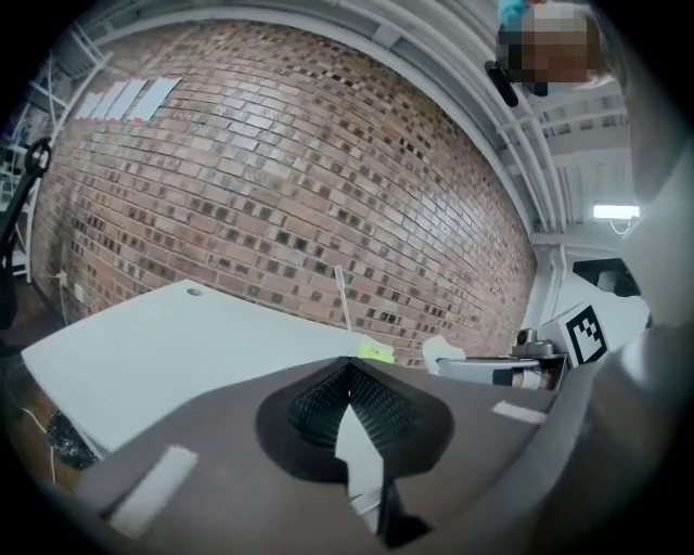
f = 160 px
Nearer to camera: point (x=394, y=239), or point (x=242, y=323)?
Point (x=242, y=323)
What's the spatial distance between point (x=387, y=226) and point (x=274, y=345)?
67.1 cm
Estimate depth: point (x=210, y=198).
49.0 cm
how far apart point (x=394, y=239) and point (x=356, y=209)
23.4 cm
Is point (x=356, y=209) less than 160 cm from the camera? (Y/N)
Y
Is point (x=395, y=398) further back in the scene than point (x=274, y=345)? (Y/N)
N
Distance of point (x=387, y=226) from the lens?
74.4 cm
